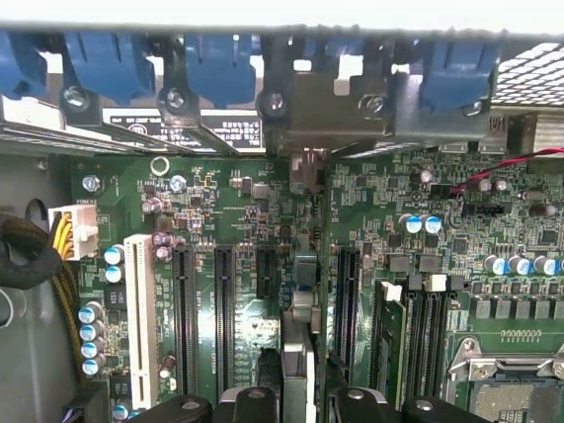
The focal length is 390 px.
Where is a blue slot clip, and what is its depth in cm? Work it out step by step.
Position in the image: (114, 64)
Edge pixels: (72, 68), (153, 68)
Size in the image = 153 - 72 = 81 px
Real size: about 1.3 cm
Depth = focal length * real size / size in the image = 390 * 1.3 / 81 = 6.3 cm
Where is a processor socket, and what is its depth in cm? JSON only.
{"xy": [517, 390], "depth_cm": 20.8}
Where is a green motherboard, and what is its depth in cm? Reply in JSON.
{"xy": [212, 212], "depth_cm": 19.0}
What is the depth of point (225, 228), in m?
0.192
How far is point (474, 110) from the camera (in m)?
0.078
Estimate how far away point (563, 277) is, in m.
0.200
